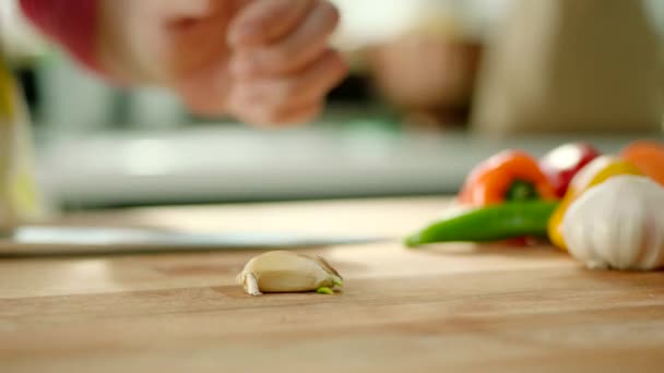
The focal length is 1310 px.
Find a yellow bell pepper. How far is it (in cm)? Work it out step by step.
Position in the image: (583, 185)
Endpoints: (548, 236), (616, 157)
Apparent size = sqrt((616 - 548)**2 + (236 - 157)**2) = 104 px
Real size ~ 4.6 cm
Depth = focal length * real size / apparent size = 1310 * 4.6 / 104 = 57.9 cm
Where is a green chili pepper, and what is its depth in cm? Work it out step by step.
Position in the image: (488, 224)
Endpoints: (405, 239), (557, 206)
Apparent size = sqrt((557 - 405)**2 + (239 - 206)**2) = 156 px
Real size ~ 7.2 cm
Depth = focal length * real size / apparent size = 1310 * 7.2 / 156 = 60.5 cm
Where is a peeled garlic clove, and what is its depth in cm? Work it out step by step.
Position in the image: (288, 274)
Endpoints: (239, 274), (340, 276)
Apparent size = sqrt((340 - 239)**2 + (276 - 274)**2) = 101 px
Real size ~ 3.7 cm
Depth = focal length * real size / apparent size = 1310 * 3.7 / 101 = 48.0 cm
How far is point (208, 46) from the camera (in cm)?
66.2
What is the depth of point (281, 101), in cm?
59.6
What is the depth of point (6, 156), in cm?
65.5
